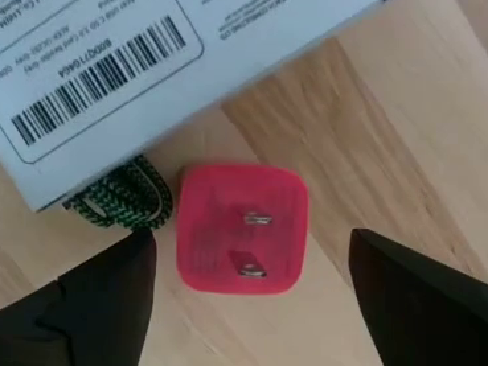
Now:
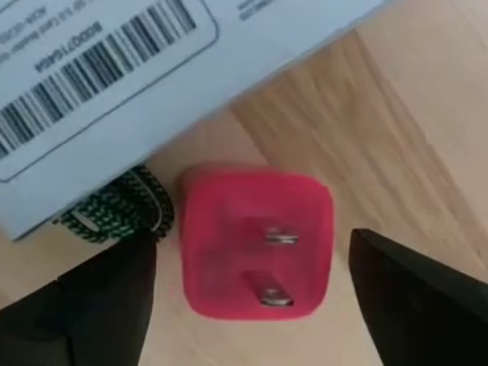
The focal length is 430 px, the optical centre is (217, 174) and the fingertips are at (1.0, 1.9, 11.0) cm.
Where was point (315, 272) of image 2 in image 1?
[292, 253]
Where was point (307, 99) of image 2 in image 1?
[294, 104]
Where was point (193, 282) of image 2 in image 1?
[186, 259]
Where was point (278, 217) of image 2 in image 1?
[261, 205]
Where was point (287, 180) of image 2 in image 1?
[270, 172]
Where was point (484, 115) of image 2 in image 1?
[458, 123]
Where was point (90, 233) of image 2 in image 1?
[98, 217]
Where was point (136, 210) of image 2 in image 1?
[139, 199]
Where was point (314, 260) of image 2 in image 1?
[291, 243]
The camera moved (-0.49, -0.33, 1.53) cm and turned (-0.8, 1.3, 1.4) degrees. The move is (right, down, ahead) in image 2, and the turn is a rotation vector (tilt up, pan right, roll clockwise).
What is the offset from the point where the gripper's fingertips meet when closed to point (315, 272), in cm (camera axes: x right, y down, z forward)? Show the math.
In image 1: (292, 253)
Lens distortion: small
Without the rotation = (292, 253) rotated by (0.8, -1.3, -1.4) degrees = (284, 245)
Disparity in x = 284 - 315 = -31 px
Pixels from centre = 284 - 217 = 67 px
Depth = (focal length * move right - pixels from centre * move ahead) / disparity = (430 * (-0.49) - 67 * 1.53) / (-31) = (-210.7 - 102.51) / (-31) = -313.21 / (-31) = 10.1 cm
Right of the camera = (x - centre x) * depth / focal length = (315 - 217) * 10.1 / 430 = 2.3 cm
Down from the camera = (y - centre y) * depth / focal length = (272 - 174) * 10.1 / 430 = 2.3 cm
Offset = (right, down, depth) - fingertips = (2.3, 2.3, 10.1) - (1.0, 1.9, 11.0) = (1.3, 0.4, -0.9) cm
Is that point where the fingertips would close? yes
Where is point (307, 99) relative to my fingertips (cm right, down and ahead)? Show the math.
In image 1: (294, 104)
Lens distortion: small
Without the rotation = (294, 104) rotated by (0.8, -1.3, -1.4) degrees = (282, 96)
Disparity in x = 282 - 307 = -25 px
Pixels from centre = 282 - 217 = 65 px
Depth = (focal length * move right - pixels from centre * move ahead) / disparity = (430 * (-0.49) - 65 * 1.53) / (-25) = (-210.7 - 99.45) / (-25) = -310.15 / (-25) = 12.4 cm
Right of the camera = (x - centre x) * depth / focal length = (307 - 217) * 12.4 / 430 = 2.6 cm
Down from the camera = (y - centre y) * depth / focal length = (99 - 174) * 12.4 / 430 = -2.2 cm
Offset = (right, down, depth) - fingertips = (2.6, -2.2, 12.4) - (1.0, 1.9, 11.0) = (1.6, -4.1, 1.4) cm
Is that point where the fingertips would close? no
